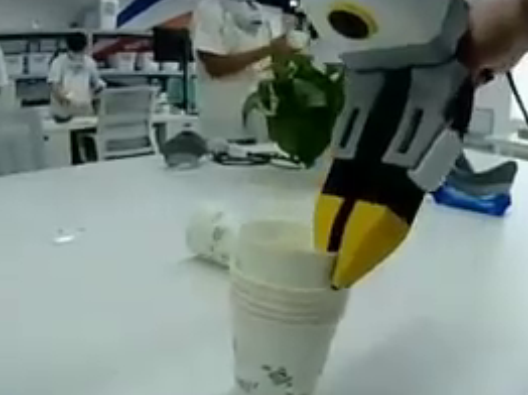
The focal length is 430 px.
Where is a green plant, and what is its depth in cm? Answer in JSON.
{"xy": [297, 97], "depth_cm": 84.1}
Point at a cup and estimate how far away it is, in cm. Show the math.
Location: (212, 228)
Edge pixels: (204, 259), (217, 207)
Size in the image = √((217 − 204)² + (259 − 207)²) = 54 px
True size ≈ 6.6 cm
Distance = focal length × true size ÷ size in the image = 430 × 6.6 ÷ 54 = 52.6 cm
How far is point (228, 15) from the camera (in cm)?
167.2
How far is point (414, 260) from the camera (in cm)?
54.0
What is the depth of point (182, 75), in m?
4.33
